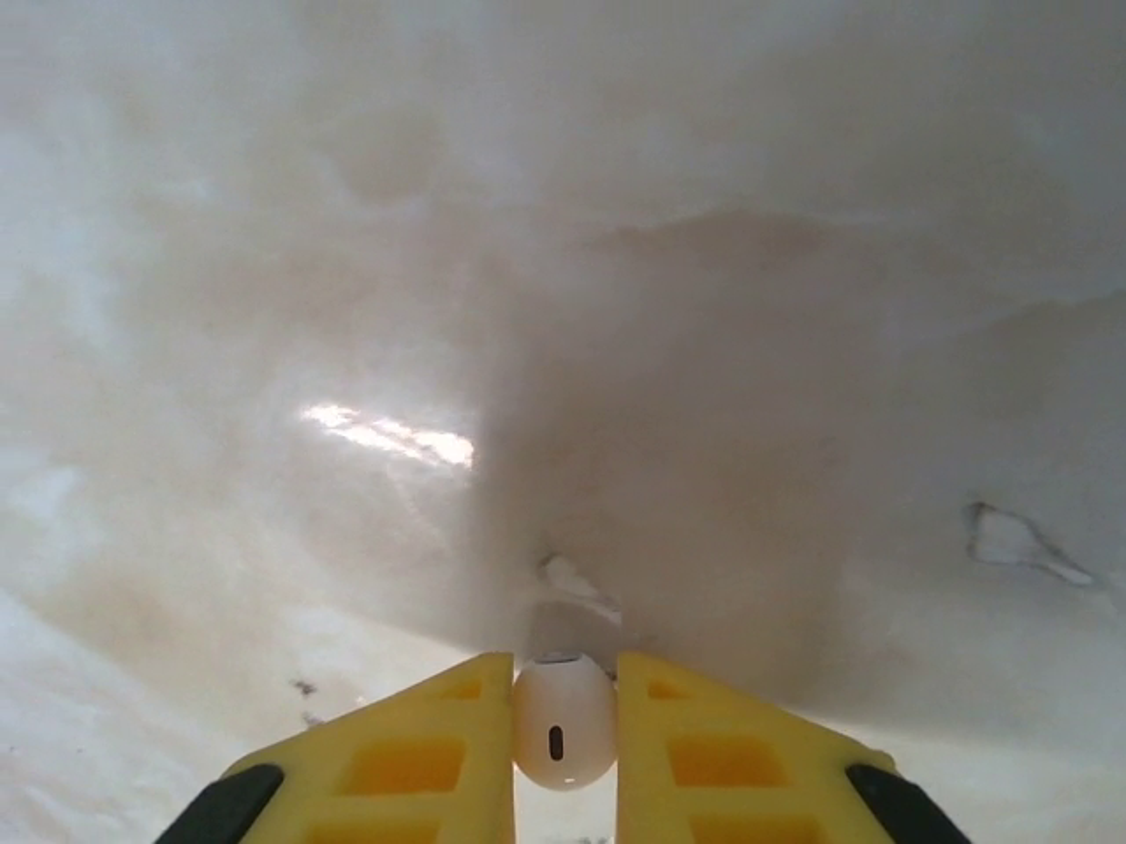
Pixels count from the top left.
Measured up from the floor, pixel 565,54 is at 0 cm.
